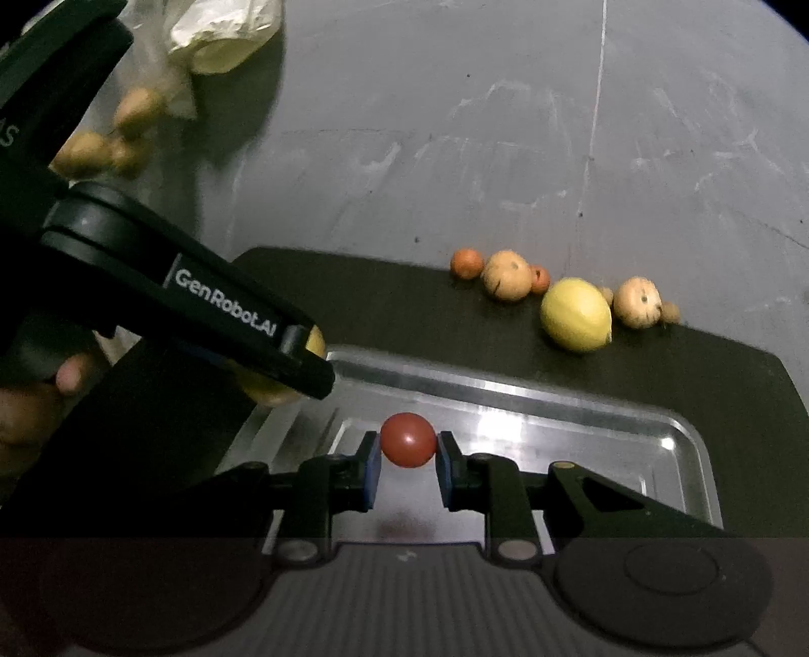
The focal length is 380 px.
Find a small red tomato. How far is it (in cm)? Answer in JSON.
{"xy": [407, 439], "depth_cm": 14.6}
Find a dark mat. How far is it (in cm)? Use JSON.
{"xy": [404, 314], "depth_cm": 32.1}
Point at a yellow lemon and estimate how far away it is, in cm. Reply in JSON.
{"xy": [577, 314], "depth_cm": 26.3}
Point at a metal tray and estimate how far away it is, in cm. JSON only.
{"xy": [505, 391], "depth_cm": 23.6}
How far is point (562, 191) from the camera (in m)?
0.302
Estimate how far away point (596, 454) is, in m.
0.219
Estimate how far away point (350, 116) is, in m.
0.311
